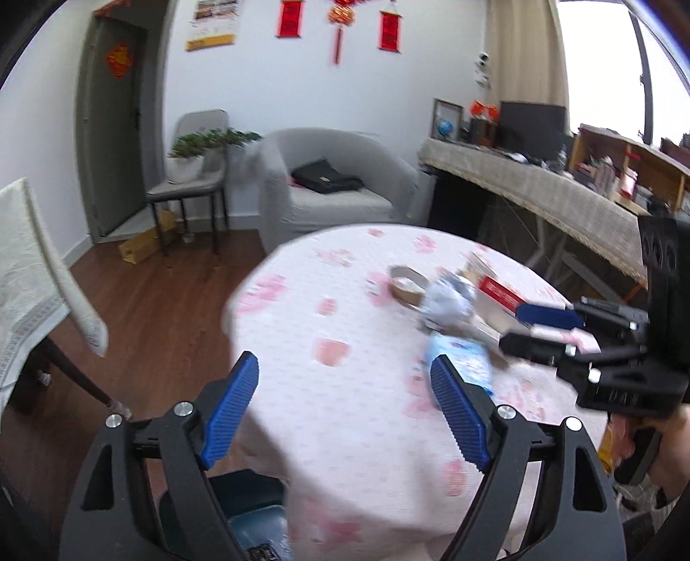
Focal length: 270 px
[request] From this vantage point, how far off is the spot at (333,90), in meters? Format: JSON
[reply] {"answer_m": 1.296}
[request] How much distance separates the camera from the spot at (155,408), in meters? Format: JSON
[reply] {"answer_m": 0.602}
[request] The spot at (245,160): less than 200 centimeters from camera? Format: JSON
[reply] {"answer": true}
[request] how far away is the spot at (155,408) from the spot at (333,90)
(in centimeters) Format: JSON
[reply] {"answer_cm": 178.8}
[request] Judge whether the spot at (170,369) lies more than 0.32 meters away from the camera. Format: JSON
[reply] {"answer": true}
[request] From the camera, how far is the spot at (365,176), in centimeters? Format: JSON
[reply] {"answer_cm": 134.1}
